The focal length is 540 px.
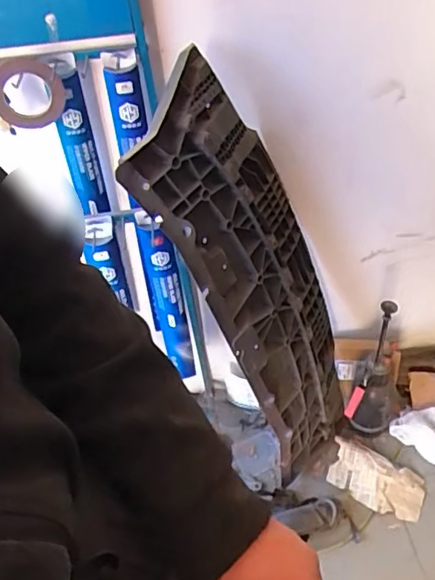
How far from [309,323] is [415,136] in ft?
1.710

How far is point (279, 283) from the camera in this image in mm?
1228

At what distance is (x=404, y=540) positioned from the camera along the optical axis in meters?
1.387

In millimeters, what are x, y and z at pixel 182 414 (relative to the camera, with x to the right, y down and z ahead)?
(-26, 93, 412)

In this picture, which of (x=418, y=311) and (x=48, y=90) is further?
(x=418, y=311)

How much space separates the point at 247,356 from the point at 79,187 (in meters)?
0.511

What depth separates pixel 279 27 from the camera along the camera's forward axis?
1095 millimetres

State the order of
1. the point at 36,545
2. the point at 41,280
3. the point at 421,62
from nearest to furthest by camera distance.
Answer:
the point at 36,545
the point at 41,280
the point at 421,62

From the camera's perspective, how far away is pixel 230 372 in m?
1.598

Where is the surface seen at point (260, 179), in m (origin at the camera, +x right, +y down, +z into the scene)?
(0.089, -0.233, 1.116)

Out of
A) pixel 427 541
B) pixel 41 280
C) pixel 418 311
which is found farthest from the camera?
pixel 418 311

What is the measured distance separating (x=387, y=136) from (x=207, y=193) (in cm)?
49.3

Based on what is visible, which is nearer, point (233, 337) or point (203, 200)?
point (203, 200)

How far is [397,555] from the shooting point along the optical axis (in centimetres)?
137.1

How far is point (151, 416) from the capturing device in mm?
402

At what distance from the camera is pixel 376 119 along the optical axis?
1190mm

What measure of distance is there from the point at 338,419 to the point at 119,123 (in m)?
1.032

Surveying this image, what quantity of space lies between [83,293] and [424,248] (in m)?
1.295

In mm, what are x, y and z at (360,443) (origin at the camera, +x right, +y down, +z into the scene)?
(413, 444, 1563)

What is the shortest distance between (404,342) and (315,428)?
0.469m

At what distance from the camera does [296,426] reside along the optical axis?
1419mm

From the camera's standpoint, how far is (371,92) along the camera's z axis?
115.2 centimetres

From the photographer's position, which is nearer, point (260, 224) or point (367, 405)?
point (260, 224)
